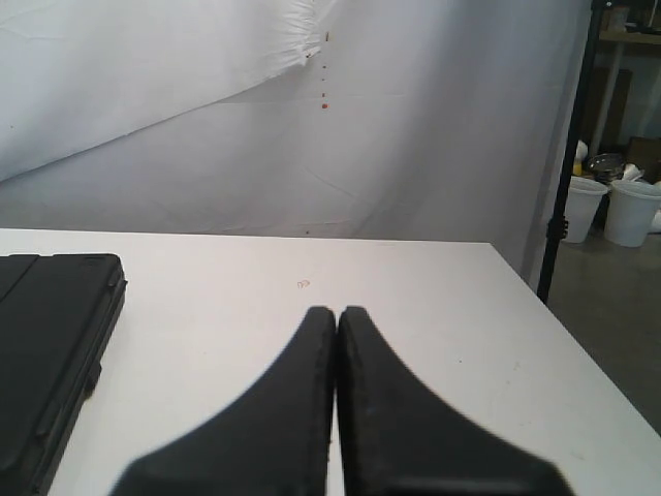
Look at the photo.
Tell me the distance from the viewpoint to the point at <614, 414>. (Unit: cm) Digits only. 43.4
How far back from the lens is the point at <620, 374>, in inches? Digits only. 66.9
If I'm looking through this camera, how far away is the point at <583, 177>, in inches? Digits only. 121.9
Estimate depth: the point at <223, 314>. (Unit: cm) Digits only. 52.7
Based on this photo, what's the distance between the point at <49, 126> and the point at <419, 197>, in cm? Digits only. 68.4
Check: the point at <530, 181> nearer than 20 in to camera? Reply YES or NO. NO
